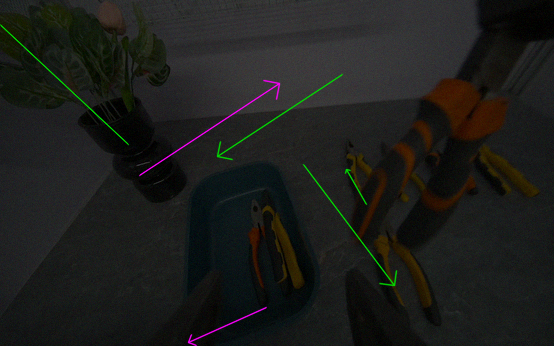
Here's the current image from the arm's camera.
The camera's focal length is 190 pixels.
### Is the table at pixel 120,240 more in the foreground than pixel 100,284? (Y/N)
N

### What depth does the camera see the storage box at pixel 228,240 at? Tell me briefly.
Around 342 mm.

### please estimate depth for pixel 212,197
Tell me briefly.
379 mm, roughly.

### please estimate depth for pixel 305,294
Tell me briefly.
Roughly 276 mm.

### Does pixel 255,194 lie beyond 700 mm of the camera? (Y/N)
N

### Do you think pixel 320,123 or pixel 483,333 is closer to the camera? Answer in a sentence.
That would be pixel 483,333.

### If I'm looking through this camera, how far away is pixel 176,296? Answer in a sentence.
It's about 294 mm away.

